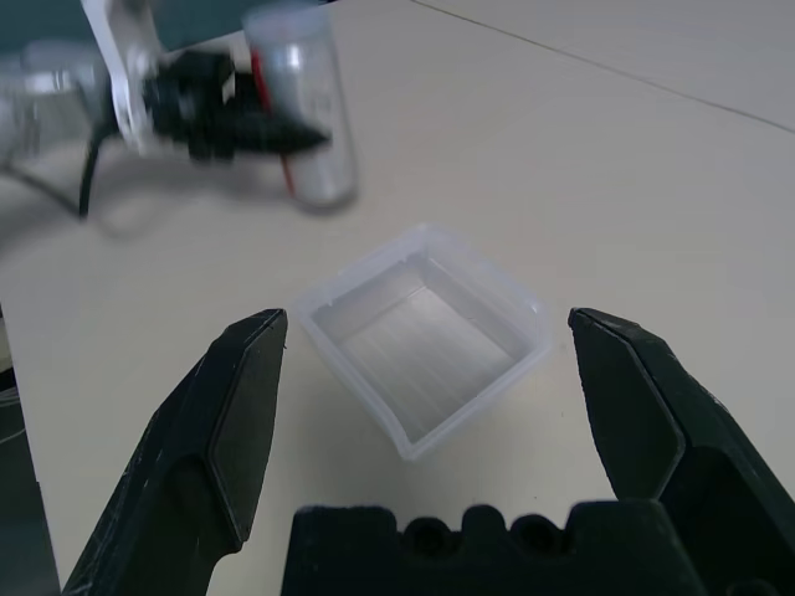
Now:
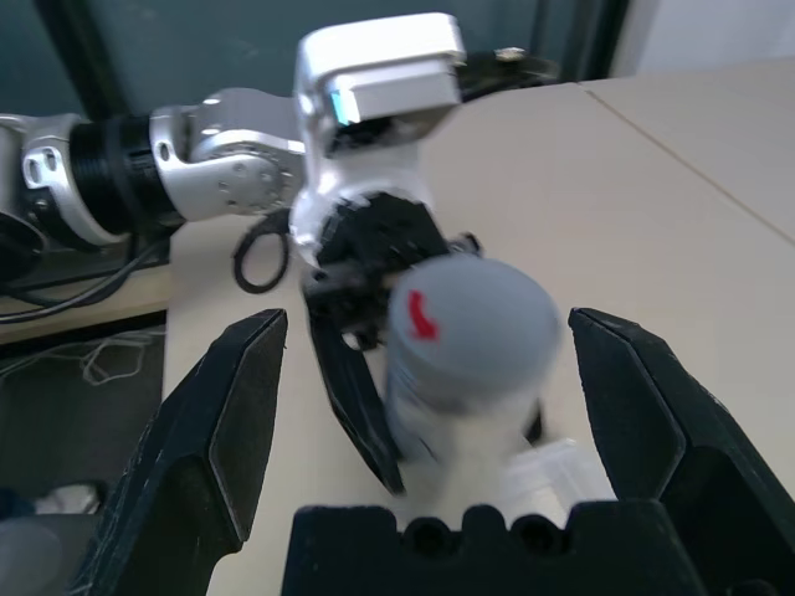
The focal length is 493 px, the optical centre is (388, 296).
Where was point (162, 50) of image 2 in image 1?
out of view
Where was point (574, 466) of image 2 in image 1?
[444, 263]
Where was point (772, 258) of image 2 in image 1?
[579, 73]
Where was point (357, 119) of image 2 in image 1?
out of view
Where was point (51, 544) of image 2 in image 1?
out of view
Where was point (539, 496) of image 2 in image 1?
[422, 303]
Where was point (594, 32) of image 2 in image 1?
out of view
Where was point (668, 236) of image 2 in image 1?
[490, 79]
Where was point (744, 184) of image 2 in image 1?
[545, 26]
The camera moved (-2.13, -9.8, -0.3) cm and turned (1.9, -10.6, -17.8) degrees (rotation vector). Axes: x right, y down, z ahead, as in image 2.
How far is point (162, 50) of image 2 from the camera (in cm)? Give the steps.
In image 1: out of view, so can't triangulate
Depth ≈ 117.0 cm
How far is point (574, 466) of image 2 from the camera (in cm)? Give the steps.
In image 1: (444, 263)
Lens distortion: small
Without the rotation = (444, 263) rotated by (-1.9, 10.6, 17.8) degrees = (543, 312)
Disparity in y = 312 − 466 = -154 px
Pixels from centre = 312 − 296 = 16 px
Depth = (focal length × move down − pixels from centre × move ahead) / disparity = (493 × (-9.8) − 16 × (-0.3)) / (-154) = (-4831.4 − (-4.8)) / (-154) = -4826.6 / (-154) = 31.3 cm
